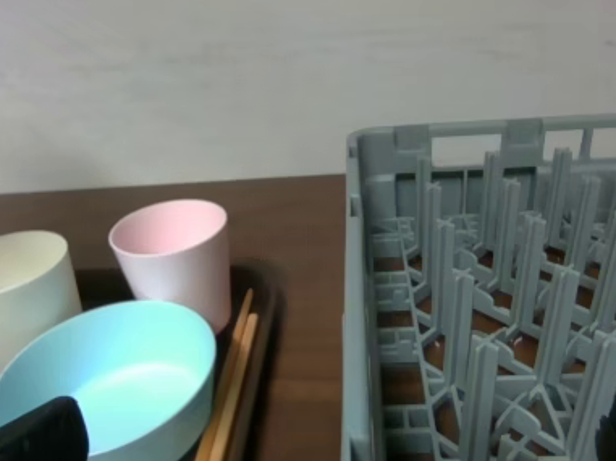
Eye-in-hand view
1. Vertically in the frame, which direction is the pink cup located at (189, 224) from the light-blue bowl located at (122, 358): down or up?
(a) down
(b) up
b
2. If the light-blue bowl located at (122, 358) moves to the left, does it get farther from the gripper?
(a) Yes
(b) No
a
3. hey, in this photo is the white cup located at (13, 293) on the left or right side of the pink cup located at (189, 224)?
(a) left
(b) right
a
